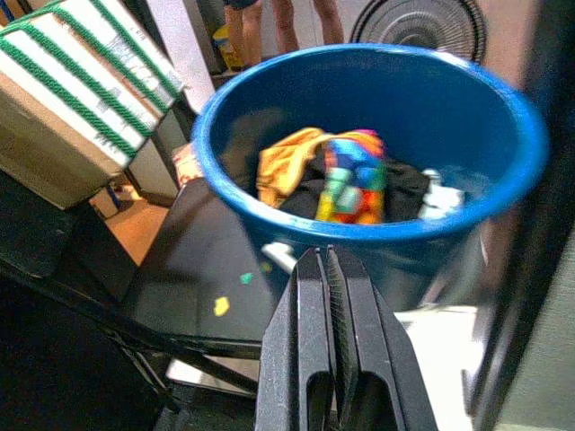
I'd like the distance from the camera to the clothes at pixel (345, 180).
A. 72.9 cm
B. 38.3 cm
B.

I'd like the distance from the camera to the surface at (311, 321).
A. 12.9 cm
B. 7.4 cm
B.

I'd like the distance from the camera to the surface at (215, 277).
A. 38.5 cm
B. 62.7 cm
B.

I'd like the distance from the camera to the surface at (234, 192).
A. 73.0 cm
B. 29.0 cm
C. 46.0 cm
B.

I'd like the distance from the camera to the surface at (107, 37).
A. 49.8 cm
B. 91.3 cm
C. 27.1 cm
A.

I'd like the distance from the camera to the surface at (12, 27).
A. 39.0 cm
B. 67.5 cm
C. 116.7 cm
A.

